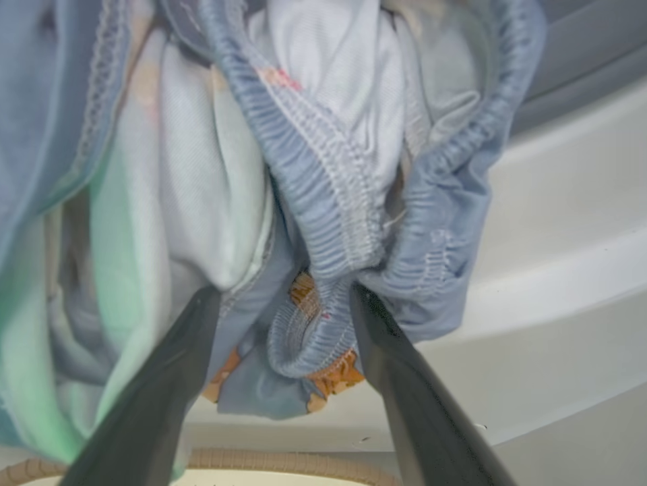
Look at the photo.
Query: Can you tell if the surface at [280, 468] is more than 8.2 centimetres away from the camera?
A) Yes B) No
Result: A
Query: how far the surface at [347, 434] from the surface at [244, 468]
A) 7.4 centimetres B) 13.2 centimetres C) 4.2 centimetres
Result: A
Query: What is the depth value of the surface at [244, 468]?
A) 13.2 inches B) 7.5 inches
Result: B
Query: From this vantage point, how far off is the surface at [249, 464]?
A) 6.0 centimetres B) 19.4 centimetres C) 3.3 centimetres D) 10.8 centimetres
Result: B
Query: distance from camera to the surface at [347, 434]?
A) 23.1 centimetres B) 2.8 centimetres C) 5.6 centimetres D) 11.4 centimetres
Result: A
